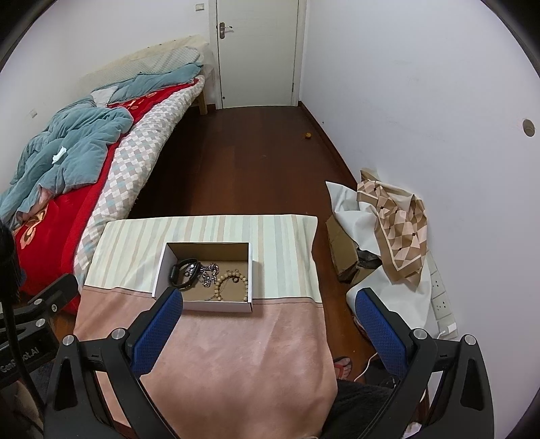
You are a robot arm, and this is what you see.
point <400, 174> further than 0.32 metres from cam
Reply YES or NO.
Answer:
YES
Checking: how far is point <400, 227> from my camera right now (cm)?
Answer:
It's about 66.9 centimetres away.
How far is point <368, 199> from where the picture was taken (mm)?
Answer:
852 millimetres.
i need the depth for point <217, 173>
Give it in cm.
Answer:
Estimated at 133.1 centimetres.
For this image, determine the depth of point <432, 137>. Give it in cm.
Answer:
Roughly 52.3 centimetres.
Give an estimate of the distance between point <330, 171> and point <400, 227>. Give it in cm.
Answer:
Looks like 81.9 centimetres.
